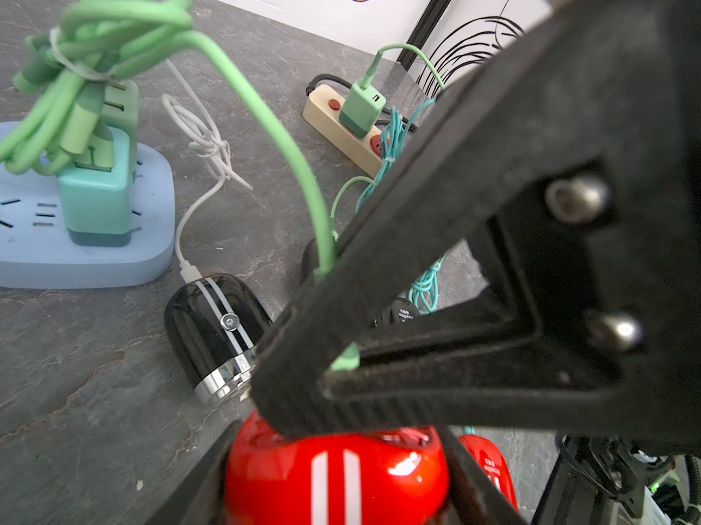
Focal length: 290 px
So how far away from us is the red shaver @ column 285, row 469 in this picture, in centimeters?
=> 5.9 cm
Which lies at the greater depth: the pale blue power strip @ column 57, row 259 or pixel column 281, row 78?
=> Pixel column 281, row 78
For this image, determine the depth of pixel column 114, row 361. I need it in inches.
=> 6.2 in
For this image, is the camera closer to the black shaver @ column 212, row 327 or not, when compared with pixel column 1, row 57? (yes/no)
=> Yes
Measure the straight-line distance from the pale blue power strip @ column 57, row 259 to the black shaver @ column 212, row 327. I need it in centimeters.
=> 8.2 cm
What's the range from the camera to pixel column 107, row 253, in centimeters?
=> 15.7 cm
